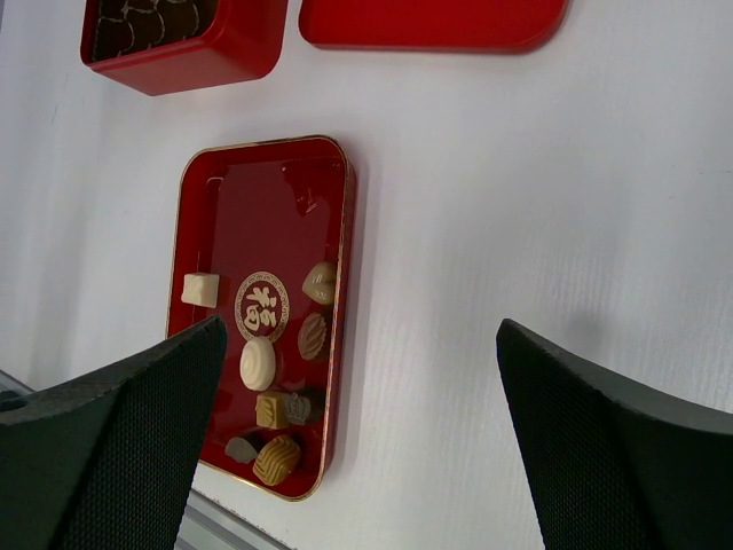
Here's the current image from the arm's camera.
[request] How far apart are the fingertips and the white chocolate located at 199,285 in cm? Just the number.
[reply] 23.6
[request] Estimate how far the red rectangular tray located at 237,50 sits to the left or right of the gripper tips. I need it in cm. Just the number. Use signs: + is right.
[reply] -9.2
[request] Advance the TCP 20 cm along its approach direction: would it remain short of the red rectangular tray located at 237,50? (yes/no)
[reply] Yes.
